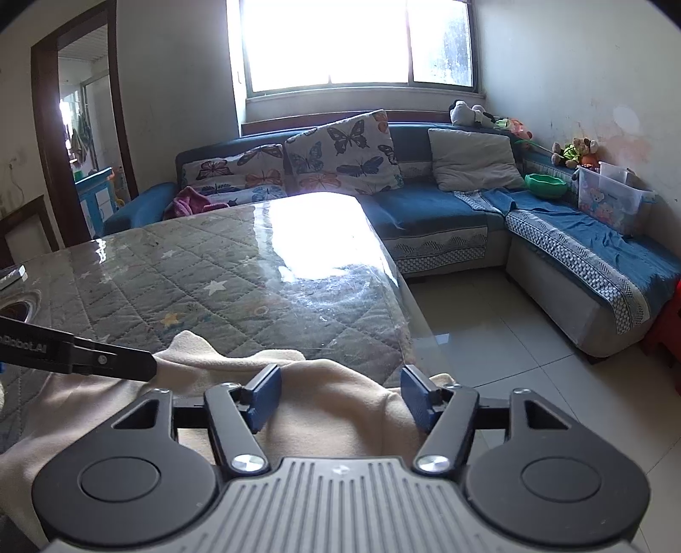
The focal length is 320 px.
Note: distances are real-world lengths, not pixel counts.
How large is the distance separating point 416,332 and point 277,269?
156mm

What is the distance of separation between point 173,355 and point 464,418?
6.86 inches

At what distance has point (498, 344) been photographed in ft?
3.584

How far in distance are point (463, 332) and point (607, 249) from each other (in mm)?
720

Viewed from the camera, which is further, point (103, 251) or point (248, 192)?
point (248, 192)

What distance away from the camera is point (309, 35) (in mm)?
1931

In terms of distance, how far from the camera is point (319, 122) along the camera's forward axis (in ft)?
6.483

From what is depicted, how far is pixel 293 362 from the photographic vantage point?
0.166 meters

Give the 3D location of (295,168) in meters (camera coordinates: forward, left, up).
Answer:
(1.633, 0.247, 0.695)

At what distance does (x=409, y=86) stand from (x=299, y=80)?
929 millimetres

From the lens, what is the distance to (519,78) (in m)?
1.688

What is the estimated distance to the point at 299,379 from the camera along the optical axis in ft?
0.516

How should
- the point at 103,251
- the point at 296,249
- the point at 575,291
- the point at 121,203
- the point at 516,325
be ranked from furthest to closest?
the point at 121,203 → the point at 516,325 → the point at 575,291 → the point at 103,251 → the point at 296,249

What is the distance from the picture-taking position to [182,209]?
131.2 cm

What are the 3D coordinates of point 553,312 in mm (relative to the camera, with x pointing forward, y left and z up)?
(1099, -890, -78)

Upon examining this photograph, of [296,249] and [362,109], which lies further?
[362,109]

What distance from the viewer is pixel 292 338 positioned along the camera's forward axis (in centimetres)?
22.1
